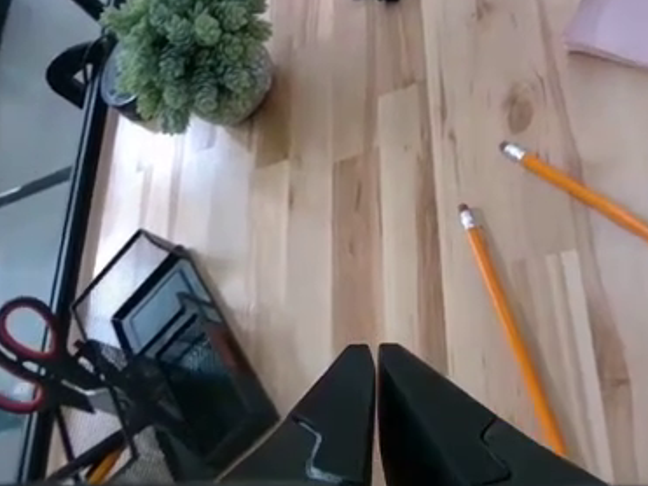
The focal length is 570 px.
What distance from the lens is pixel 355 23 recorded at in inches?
20.49

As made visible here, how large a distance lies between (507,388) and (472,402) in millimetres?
282

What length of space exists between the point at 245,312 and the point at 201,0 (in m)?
0.252

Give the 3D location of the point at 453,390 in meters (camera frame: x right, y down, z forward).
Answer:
(0.019, 0.022, 0.082)

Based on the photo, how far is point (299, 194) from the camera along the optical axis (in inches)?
19.02

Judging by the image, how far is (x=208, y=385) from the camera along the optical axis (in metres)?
0.431

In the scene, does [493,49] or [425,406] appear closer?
[425,406]

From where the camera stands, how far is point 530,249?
36.0 cm

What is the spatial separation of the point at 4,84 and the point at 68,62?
2.728 m

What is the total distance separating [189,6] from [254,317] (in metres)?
0.251

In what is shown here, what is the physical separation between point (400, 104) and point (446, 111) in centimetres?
4.2

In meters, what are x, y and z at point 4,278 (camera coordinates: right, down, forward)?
(-1.317, 0.149, 2.334)

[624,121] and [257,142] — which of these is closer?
[624,121]

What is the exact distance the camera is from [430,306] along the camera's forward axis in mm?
382

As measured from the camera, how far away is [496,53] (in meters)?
0.427

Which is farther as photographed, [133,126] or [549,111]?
[133,126]

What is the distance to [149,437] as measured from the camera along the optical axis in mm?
387

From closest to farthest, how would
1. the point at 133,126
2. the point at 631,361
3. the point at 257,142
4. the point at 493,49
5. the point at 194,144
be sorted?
the point at 631,361, the point at 493,49, the point at 257,142, the point at 194,144, the point at 133,126

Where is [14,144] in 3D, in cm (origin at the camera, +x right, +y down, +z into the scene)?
(-145.9, -46.4, 270.9)

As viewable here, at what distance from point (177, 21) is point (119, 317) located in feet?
0.892

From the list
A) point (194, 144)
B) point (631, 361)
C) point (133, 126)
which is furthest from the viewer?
point (133, 126)

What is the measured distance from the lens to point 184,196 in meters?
0.564

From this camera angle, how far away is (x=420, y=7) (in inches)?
19.10
